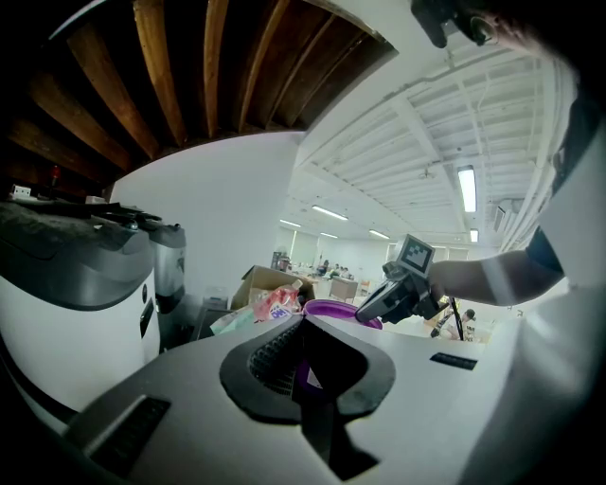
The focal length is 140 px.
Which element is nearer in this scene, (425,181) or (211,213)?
(211,213)

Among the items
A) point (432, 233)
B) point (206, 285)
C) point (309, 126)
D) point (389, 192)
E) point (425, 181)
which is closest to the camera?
point (206, 285)

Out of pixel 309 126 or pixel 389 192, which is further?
pixel 389 192

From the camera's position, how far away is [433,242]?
13.313 ft

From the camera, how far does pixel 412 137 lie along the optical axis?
1165 mm

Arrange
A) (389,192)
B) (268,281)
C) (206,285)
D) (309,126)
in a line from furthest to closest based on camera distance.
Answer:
(389,192)
(309,126)
(206,285)
(268,281)

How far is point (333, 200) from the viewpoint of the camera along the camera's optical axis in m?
3.529

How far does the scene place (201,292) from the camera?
1.172 m

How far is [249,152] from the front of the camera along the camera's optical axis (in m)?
1.251

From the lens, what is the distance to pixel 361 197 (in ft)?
9.792

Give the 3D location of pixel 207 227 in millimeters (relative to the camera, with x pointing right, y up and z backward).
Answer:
(-846, 151, -1155)

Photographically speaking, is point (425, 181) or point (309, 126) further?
point (425, 181)

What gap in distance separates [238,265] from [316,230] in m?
4.132

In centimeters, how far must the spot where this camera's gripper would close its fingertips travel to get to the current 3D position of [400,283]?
20.1

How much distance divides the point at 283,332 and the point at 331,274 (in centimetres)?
543.3

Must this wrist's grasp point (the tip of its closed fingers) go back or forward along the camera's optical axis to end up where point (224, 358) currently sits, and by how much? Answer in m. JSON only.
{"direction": "back", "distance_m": 0.062}

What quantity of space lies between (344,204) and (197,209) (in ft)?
10.909

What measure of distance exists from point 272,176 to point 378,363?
1619mm

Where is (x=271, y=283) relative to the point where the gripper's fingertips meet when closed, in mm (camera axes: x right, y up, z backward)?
(-245, -253, -974)

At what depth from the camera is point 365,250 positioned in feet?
18.075

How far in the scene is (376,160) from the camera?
1.785 metres

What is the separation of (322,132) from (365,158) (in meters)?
0.900

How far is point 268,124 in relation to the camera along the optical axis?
1157 mm

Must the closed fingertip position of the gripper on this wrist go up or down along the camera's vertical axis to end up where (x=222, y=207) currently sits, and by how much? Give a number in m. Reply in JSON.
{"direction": "up", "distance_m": 0.392}

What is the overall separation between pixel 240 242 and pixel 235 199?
1.354ft

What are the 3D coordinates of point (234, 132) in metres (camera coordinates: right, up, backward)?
(-0.648, 1.085, -1.097)

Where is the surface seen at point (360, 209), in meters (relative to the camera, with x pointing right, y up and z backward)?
(1.602, 0.950, -3.699)
